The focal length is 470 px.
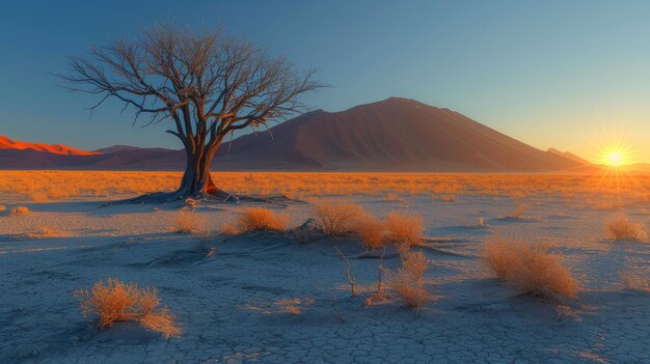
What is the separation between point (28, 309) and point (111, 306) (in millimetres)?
1593

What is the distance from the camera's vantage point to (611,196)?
26.4 m

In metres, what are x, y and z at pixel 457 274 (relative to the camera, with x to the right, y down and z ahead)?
(2.21, 1.54, 7.78)

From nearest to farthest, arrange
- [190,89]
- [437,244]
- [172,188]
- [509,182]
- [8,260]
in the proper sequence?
[8,260], [437,244], [190,89], [172,188], [509,182]

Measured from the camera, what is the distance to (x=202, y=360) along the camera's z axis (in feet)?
14.4

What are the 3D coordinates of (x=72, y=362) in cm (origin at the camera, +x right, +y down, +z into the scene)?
(-235, 168, 432)

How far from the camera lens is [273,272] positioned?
314 inches

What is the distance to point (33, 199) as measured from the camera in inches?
877

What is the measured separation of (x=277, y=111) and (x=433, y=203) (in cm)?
850

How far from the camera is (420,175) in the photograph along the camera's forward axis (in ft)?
218

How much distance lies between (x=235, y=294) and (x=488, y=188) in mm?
30983

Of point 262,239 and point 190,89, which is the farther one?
point 190,89

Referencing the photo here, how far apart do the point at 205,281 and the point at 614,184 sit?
43.4 meters

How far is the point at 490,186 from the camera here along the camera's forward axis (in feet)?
121

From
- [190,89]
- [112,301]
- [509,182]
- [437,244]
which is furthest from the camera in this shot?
[509,182]

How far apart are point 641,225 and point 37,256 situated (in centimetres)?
1440

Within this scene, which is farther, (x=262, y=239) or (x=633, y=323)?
(x=262, y=239)

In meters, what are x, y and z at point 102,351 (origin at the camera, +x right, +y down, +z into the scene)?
(-2.18, 1.65, 4.55)

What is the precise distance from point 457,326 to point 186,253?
5.75 m

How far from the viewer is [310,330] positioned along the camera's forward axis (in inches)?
203

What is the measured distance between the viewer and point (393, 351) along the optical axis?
15.1 ft

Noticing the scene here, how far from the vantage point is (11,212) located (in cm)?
1598

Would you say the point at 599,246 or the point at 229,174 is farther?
the point at 229,174
